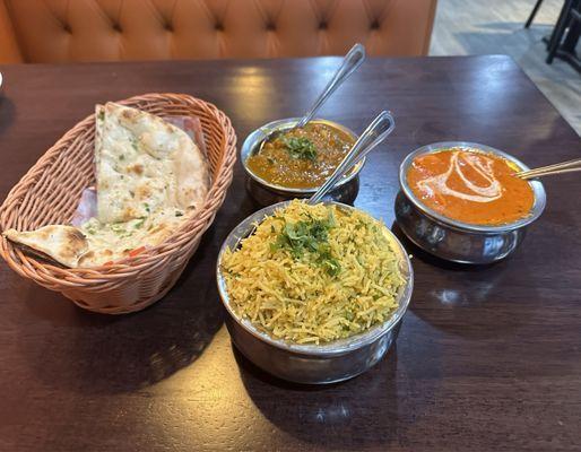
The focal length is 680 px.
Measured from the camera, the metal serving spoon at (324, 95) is 664 millimeters away.
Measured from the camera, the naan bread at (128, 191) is 612 millimeters away.
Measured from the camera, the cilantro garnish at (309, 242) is 500 millimeters away.
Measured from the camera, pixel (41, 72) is 823 millimeters away.
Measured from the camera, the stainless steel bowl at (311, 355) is 464 millimeters away.
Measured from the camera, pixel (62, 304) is 557 millimeters away.
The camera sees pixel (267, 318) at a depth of 482 millimeters.
